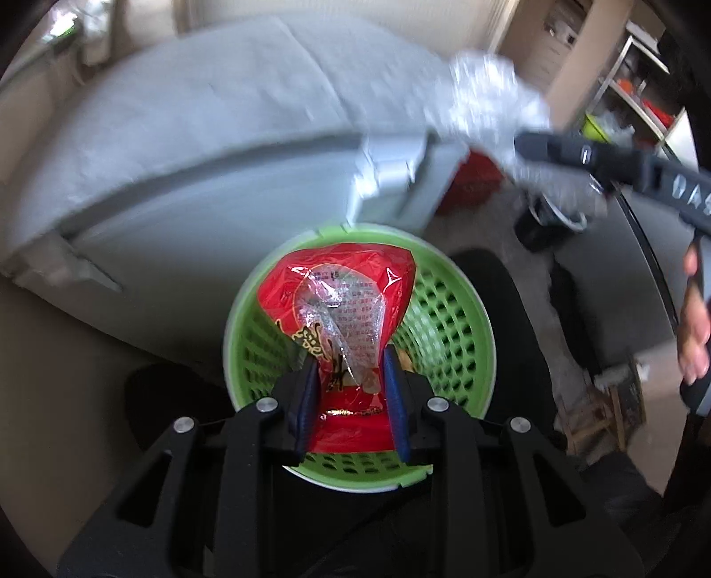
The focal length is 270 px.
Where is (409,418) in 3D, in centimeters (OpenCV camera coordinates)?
(1.7, 3.7, 7.3)

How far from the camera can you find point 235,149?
0.377 feet

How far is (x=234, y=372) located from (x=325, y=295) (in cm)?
15.6

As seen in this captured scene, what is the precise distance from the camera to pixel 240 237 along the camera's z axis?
22.8 centimetres

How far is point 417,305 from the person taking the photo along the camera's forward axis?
0.35m

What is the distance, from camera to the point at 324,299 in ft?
0.35

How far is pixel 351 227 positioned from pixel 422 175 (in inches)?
3.47

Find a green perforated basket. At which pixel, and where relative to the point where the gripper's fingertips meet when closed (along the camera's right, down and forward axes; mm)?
(449, 320), offset (124, 4, 195)

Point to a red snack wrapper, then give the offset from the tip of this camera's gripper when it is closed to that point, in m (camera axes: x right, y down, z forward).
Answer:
[355,284], offset (0.002, -0.037, -0.019)

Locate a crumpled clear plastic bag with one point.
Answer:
(484,98)

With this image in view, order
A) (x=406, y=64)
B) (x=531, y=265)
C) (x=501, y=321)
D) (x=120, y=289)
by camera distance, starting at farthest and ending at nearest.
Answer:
(x=531, y=265) > (x=501, y=321) > (x=120, y=289) > (x=406, y=64)

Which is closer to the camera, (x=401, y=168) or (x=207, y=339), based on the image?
(x=401, y=168)

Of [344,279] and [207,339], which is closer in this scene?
[344,279]

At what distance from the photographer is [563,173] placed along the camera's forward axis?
0.299ft

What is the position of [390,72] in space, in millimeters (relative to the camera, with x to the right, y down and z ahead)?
(28, -154, 148)

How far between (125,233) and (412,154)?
0.758ft

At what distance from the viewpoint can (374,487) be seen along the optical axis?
195mm

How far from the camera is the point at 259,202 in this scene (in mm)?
201

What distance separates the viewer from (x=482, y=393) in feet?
0.82

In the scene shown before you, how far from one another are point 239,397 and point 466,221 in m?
1.14
